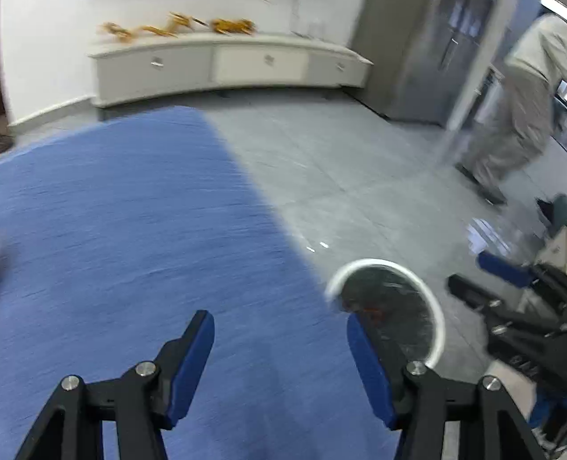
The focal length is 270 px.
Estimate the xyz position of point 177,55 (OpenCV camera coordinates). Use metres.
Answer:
(-0.519, -0.870, 1.079)

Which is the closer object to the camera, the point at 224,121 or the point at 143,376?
the point at 143,376

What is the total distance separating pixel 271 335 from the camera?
180mm

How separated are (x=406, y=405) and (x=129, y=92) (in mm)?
1495

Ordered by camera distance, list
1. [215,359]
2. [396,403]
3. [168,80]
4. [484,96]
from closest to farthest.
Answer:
[396,403]
[215,359]
[168,80]
[484,96]

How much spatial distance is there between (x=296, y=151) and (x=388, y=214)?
49.9cm

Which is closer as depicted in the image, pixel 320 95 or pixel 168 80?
pixel 168 80

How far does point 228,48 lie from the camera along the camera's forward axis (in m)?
1.197

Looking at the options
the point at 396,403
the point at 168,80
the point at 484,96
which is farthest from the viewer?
the point at 484,96

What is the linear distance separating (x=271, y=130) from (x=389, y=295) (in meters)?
1.047

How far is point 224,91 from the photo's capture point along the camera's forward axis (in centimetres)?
158.0

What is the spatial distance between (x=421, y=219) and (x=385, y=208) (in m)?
0.182

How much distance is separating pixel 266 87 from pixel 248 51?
48.0 centimetres

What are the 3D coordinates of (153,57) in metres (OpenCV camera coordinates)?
(-0.618, -0.840, 1.015)

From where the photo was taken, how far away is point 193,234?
0.736ft

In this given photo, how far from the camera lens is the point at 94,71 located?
89.2 cm

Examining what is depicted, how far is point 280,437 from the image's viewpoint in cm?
13.3

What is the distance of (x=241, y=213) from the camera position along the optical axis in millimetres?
252

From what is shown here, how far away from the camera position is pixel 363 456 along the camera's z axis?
0.130 metres

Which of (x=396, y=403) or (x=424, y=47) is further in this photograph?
(x=424, y=47)

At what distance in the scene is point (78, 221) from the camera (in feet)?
0.669

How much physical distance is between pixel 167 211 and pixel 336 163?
1.093 meters

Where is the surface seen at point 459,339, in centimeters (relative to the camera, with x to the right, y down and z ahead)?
(58.7, 35.5, 71.7)
